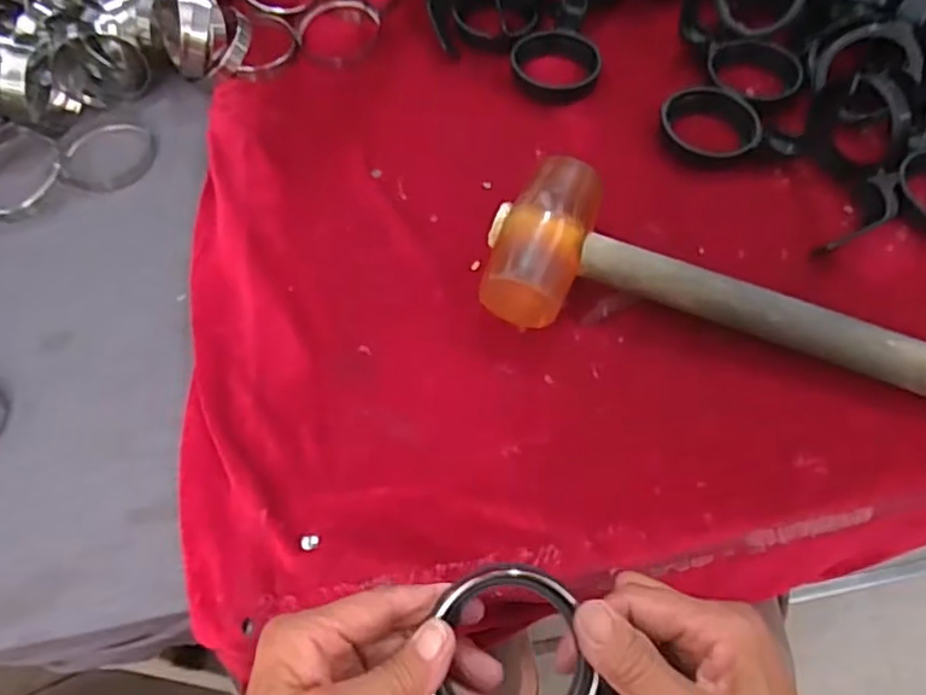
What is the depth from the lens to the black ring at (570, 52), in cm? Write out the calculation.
Opposite edges: (510, 65), (601, 65)
Physical size across the line of sight: about 7.3 cm
Apparent size = 601 - 510 = 91 px
Focal length: about 690 px
Distance = focal length * physical size / apparent size = 690 * 7.3 / 91 = 55.4 cm
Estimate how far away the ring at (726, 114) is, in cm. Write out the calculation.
Opposite edges: (660, 123), (761, 123)
Physical size across the line of sight: about 7.6 cm
Apparent size = 761 - 660 = 101 px
Distance = focal length * physical size / apparent size = 690 * 7.6 / 101 = 51.9 cm
